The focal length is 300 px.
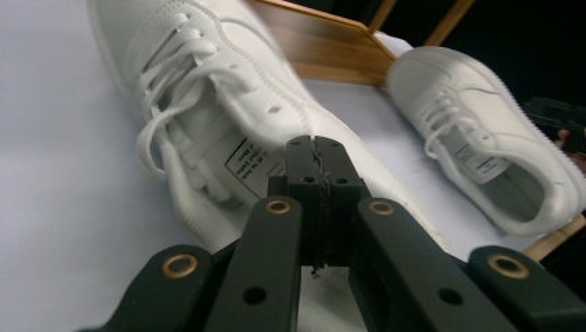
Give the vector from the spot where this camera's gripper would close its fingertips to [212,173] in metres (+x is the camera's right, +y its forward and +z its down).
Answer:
(-0.044, 0.037, 0.008)

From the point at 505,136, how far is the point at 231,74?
30.1 centimetres

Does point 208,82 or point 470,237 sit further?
point 470,237

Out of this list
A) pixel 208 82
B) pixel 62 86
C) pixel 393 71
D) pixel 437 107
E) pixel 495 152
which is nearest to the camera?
pixel 208 82

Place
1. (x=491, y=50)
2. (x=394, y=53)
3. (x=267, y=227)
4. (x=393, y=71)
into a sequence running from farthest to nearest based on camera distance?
(x=491, y=50) → (x=394, y=53) → (x=393, y=71) → (x=267, y=227)

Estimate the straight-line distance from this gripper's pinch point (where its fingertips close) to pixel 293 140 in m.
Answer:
0.015

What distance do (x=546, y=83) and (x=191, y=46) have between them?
1344 millimetres

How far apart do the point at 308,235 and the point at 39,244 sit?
0.496ft

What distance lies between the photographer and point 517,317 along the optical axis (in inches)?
2.00

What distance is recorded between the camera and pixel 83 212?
0.172 meters

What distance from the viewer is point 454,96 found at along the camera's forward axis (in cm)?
34.8

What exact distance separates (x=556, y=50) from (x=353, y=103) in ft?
3.545

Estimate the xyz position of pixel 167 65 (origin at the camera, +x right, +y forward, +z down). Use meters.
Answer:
(-0.062, 0.147, -0.050)

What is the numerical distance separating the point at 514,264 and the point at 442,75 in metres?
0.356

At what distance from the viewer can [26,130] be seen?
0.623ft

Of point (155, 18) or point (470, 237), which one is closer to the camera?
point (155, 18)

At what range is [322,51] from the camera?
0.462 metres

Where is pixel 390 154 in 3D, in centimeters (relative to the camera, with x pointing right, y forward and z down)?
(11.4, 35.2, -1.4)

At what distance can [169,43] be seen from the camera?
15.2cm

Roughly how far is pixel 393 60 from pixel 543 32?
863mm

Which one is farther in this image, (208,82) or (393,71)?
(393,71)

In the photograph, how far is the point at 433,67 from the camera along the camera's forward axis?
37.3 cm

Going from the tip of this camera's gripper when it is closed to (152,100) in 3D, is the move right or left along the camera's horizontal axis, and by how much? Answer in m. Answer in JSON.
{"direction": "left", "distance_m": 0.075}

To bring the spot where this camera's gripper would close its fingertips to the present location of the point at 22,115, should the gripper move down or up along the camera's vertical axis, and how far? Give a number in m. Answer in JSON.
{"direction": "up", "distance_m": 0.029}

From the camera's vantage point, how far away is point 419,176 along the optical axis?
346 mm

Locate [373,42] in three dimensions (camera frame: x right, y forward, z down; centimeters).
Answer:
(16.3, 60.4, -25.1)

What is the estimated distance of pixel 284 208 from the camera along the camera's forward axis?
0.079 meters
